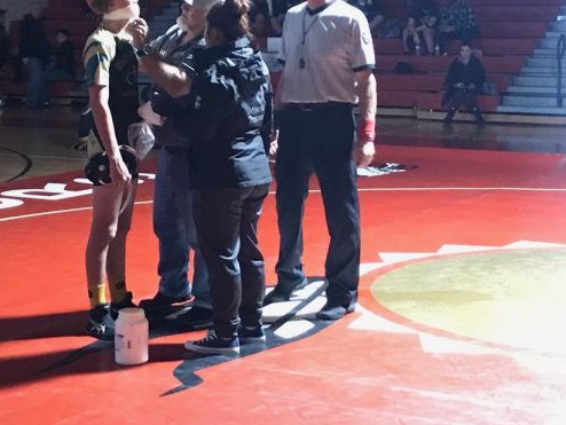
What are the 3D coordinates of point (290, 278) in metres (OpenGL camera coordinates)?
(0.04, -0.33, -5.82)

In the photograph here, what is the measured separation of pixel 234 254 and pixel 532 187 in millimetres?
5517

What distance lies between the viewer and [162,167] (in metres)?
5.48

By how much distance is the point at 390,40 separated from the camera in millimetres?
18576

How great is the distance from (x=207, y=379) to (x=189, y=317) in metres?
0.88

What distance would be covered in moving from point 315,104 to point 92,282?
1.31 meters

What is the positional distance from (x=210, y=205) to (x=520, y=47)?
1408 cm

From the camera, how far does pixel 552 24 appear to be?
720 inches

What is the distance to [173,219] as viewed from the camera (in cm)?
554

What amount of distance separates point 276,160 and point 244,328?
967 mm

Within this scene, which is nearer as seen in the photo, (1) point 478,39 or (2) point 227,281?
(2) point 227,281

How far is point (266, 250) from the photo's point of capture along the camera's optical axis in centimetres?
701

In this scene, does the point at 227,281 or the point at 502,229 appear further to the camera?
the point at 502,229

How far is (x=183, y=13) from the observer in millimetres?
5092

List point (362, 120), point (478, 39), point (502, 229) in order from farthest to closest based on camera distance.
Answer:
1. point (478, 39)
2. point (502, 229)
3. point (362, 120)

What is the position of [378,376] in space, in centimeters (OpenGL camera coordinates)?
(37, -63, -455)

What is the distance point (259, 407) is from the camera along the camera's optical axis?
13.8 feet

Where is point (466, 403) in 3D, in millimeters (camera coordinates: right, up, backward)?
(659, -685, -4226)

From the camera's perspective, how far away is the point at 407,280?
619cm

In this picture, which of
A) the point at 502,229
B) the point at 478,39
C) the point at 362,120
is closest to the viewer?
the point at 362,120

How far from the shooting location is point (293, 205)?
18.5ft

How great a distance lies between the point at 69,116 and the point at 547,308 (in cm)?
1286

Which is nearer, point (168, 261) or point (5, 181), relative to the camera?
point (168, 261)
